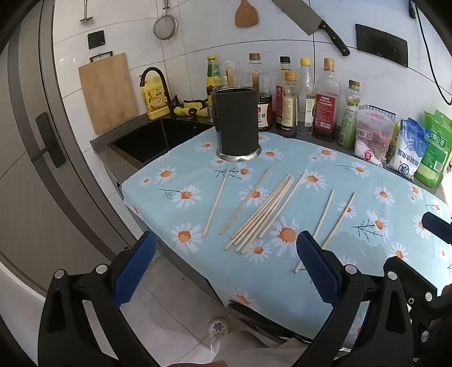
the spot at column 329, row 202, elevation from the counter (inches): 0
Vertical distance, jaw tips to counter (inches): 5
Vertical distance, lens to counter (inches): 9
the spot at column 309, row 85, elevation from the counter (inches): 6
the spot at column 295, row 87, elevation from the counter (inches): 6
